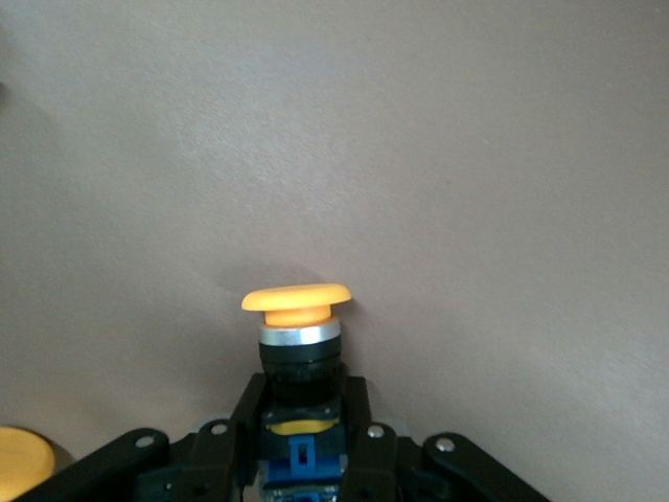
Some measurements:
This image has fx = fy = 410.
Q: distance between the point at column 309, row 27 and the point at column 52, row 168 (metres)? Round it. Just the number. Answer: 0.12
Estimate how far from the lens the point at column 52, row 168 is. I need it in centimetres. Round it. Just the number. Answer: 17
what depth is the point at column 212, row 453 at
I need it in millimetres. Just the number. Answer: 107
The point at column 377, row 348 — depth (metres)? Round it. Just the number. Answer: 0.16
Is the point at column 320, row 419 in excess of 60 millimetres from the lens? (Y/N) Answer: Y.
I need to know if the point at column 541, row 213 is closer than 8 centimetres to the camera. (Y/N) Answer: N.
